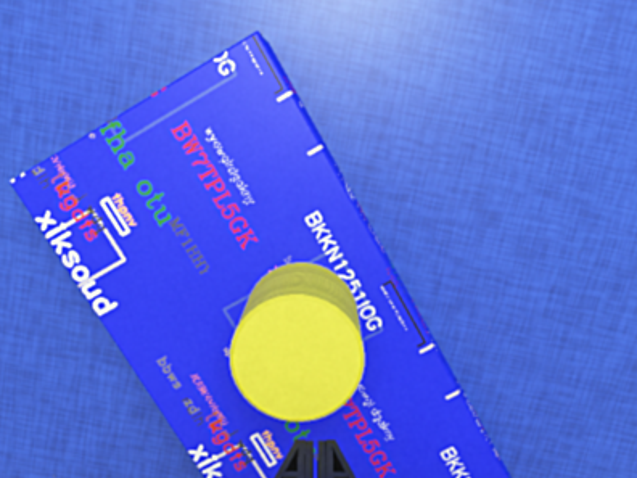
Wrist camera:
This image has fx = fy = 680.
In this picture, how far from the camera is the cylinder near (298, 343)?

Looks like 20 centimetres.

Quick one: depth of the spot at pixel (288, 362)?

20 centimetres from the camera.

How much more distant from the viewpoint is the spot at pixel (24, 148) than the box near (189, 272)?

4 centimetres more distance.

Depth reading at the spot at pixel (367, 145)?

Maybe 28 centimetres.

